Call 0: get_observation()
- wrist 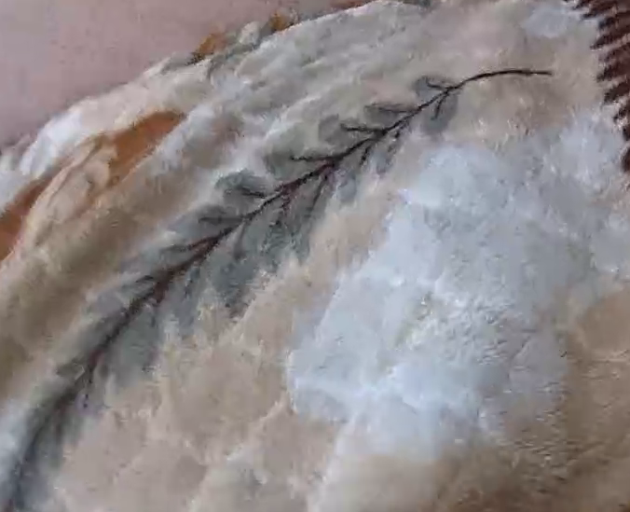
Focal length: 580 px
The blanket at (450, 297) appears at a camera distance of 15 centimeters.
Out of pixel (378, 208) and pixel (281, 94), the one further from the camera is pixel (281, 94).
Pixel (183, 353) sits 17 centimeters from the camera.
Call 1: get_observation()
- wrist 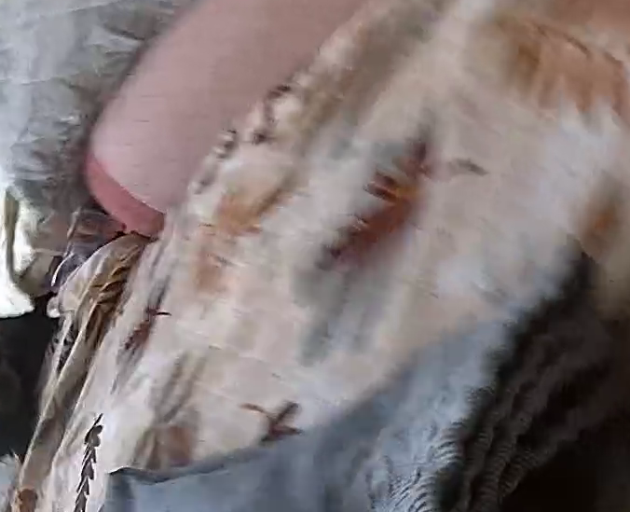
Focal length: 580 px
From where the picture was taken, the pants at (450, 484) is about 10 centimeters away.
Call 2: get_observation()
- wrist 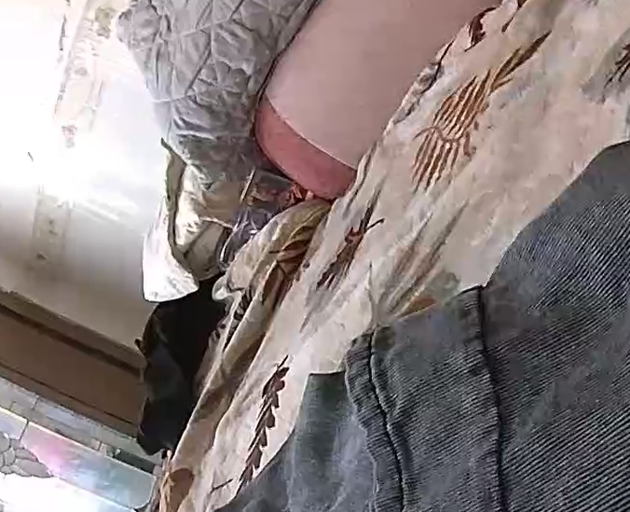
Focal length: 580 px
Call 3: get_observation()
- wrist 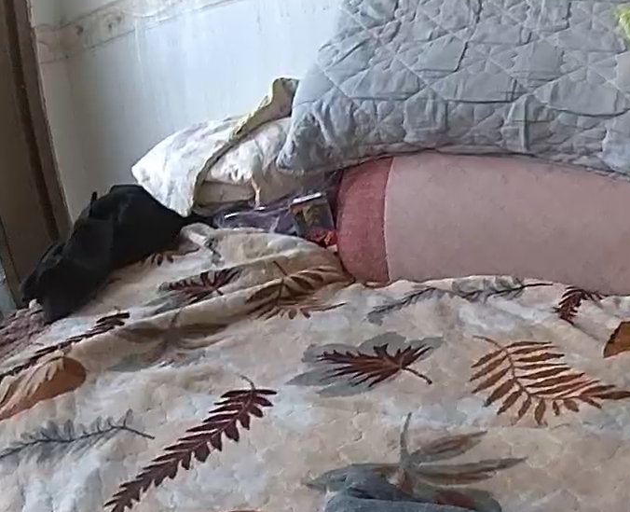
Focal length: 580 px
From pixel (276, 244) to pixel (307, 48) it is 46 centimeters.
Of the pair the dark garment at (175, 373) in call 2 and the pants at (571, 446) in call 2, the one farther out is the dark garment.
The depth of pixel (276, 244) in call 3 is 89 centimeters.
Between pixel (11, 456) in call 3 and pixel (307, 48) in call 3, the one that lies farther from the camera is pixel (307, 48) in call 3.
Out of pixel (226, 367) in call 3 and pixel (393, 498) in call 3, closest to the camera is pixel (393, 498) in call 3.
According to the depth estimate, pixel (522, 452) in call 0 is 12 centimeters from the camera.
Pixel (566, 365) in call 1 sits 13 centimeters from the camera.
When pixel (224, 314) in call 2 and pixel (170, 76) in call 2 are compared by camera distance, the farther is pixel (224, 314) in call 2.
